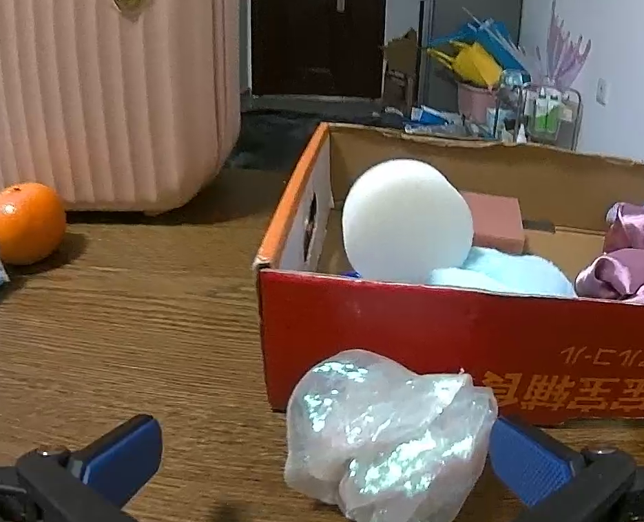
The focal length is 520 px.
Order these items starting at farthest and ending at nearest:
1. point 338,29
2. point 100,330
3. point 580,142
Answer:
point 338,29 > point 580,142 > point 100,330

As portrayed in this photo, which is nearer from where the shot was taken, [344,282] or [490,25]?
[344,282]

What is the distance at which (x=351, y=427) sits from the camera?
144mm

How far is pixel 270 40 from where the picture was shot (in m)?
4.417

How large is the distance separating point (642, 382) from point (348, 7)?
4641 millimetres

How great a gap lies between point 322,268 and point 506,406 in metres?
0.158

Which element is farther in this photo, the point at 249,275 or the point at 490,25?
the point at 490,25

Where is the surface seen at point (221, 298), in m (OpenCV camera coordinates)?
(-0.059, 0.022, 0.297)

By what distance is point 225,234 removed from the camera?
0.371m

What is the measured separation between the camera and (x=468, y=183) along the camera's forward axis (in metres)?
0.387

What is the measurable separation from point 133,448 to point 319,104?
4.574m

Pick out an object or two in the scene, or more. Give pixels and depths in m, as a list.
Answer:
- pink block (496,219): 0.325 m
- red cardboard box (537,357): 0.185 m
- iridescent crinkled soft ball (389,446): 0.141 m
- pink ribbed case (69,89): 0.331 m
- white sponge disc (406,230): 0.234 m

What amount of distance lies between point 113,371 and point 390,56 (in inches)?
172.28

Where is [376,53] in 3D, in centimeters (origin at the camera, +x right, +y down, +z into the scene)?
(48.6, -189.1, 439.8)

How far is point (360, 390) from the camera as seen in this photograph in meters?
0.154

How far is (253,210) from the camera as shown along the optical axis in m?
0.410

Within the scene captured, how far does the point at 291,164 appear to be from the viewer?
1.179 metres

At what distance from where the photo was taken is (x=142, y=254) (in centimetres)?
34.3
